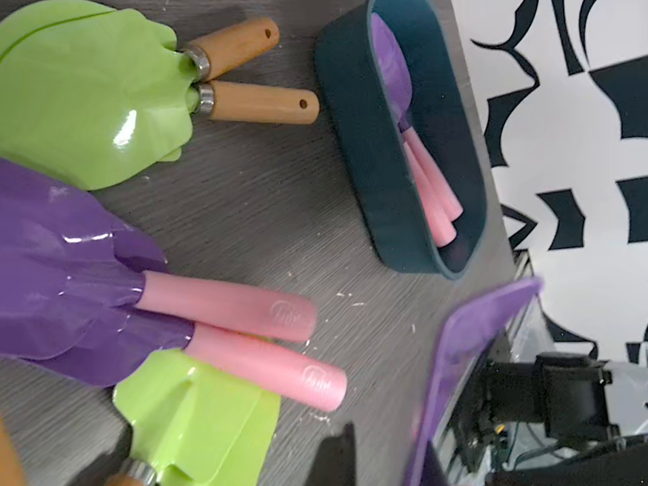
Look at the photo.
**distance camera the surface at column 64, row 423**
Somewhere near 23.2 cm.

**Which object, the surface at column 574, row 385 or the surface at column 514, row 100, has more distance to the camera?**
I think the surface at column 514, row 100.

**Which is nearer to us in this shot, the surface at column 204, row 50 or the surface at column 61, row 393?**
It looks like the surface at column 61, row 393 is nearer.

